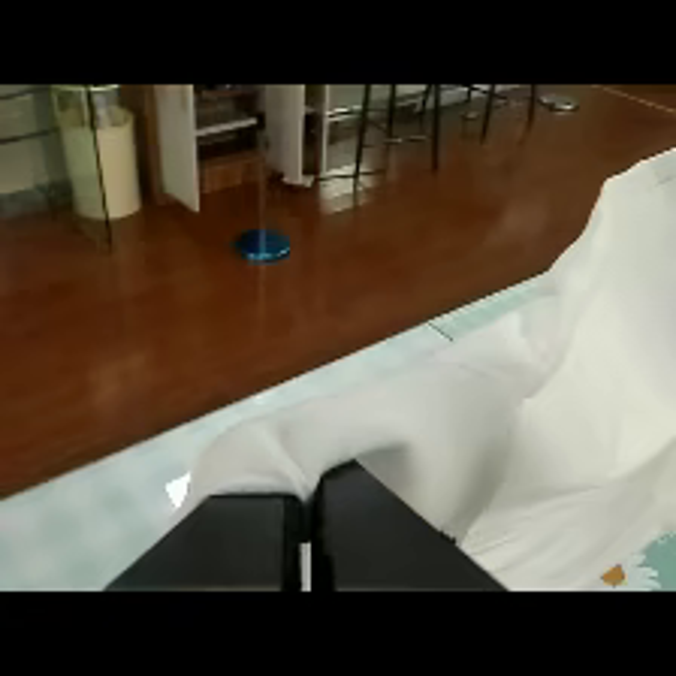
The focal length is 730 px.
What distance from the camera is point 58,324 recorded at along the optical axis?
8.172ft

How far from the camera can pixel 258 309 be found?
2.630m

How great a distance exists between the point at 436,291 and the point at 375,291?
0.767ft

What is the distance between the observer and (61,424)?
2121mm

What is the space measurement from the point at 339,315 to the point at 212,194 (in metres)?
1.060

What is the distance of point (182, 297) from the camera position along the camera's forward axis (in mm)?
2662

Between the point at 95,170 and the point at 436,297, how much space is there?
4.795 ft

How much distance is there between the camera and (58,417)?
214.1 centimetres

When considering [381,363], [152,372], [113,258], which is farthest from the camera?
[113,258]

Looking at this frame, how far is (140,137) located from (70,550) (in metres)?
2.613

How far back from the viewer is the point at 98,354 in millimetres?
2381

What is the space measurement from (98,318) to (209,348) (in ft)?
1.406

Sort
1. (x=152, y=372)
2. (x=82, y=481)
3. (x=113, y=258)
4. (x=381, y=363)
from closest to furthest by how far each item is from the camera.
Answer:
(x=82, y=481), (x=381, y=363), (x=152, y=372), (x=113, y=258)

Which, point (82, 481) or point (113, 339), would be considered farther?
point (113, 339)

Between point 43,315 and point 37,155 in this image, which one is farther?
point 37,155

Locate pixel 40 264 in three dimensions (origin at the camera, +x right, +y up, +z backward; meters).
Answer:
(-1.049, 0.328, -2.775)

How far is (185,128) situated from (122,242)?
21.87 inches

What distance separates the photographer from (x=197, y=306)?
262.3 centimetres

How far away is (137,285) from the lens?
270.8 centimetres

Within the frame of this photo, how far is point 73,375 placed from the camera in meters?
2.290

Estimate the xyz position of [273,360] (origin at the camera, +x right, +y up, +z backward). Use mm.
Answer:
(-138, -37, -2411)

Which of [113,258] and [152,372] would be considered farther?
[113,258]

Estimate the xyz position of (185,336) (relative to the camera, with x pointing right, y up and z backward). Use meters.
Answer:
(-0.442, 0.045, -2.484)
